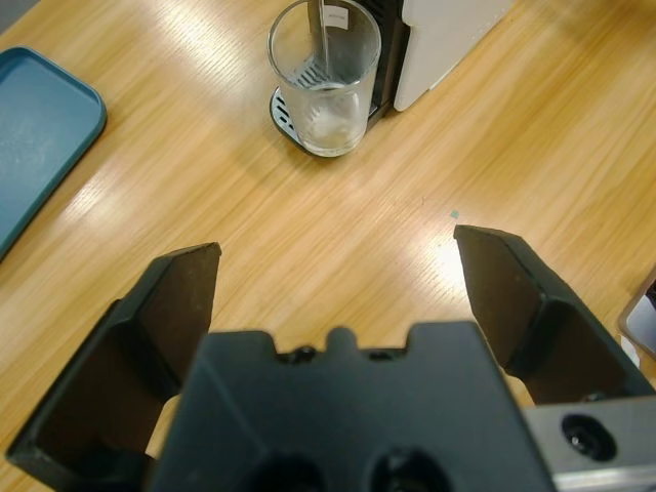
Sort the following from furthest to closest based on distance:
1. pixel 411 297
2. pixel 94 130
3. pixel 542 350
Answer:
pixel 94 130
pixel 411 297
pixel 542 350

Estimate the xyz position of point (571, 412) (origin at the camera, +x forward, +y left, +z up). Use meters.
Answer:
(0.048, -0.038, -0.023)

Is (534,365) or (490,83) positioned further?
(490,83)

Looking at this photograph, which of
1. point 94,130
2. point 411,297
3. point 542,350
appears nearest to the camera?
point 542,350

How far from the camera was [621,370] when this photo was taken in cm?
5.8

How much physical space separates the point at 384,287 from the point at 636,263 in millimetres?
232

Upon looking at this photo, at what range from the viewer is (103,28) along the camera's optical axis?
1.068 feet

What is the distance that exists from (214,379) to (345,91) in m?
0.20

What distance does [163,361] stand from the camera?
8.2cm

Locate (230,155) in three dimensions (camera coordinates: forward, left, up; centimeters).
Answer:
(29.8, 10.2, 10.8)

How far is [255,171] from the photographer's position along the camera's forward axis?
11.60 inches

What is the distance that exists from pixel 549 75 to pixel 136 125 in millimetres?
422

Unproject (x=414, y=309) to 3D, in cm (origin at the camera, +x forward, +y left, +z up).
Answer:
(27.1, -7.1, -3.9)

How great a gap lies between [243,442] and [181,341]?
2.32 inches

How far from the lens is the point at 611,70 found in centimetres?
30.6

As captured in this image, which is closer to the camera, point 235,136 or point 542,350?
point 542,350

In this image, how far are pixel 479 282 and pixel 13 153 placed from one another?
44.2cm

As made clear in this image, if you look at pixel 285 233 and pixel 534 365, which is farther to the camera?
pixel 285 233

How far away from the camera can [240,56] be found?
0.32 metres

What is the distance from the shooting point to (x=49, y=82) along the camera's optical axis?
0.31 meters

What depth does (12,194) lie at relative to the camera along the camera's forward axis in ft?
0.96

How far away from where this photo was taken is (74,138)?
0.986 ft

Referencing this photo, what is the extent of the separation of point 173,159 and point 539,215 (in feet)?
1.16
